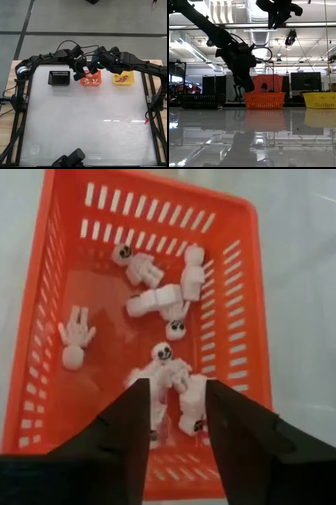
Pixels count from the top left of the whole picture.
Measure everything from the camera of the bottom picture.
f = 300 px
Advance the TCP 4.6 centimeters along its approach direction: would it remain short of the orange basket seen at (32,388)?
no
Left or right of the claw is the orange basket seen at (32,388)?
left
